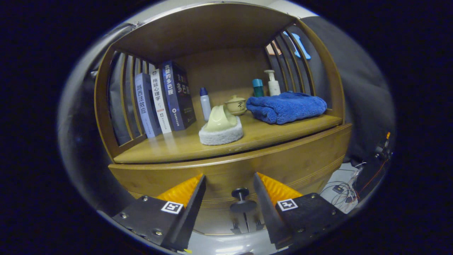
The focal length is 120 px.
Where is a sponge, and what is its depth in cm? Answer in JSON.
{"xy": [225, 136], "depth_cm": 17.3}
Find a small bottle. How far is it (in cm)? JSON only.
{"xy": [203, 93], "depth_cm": 38.4}
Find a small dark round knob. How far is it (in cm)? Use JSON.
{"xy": [244, 205], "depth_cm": 11.3}
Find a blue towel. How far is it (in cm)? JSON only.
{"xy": [287, 107], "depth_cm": 20.0}
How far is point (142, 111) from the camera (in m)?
0.29
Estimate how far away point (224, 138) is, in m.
0.17
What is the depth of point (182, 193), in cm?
9.2
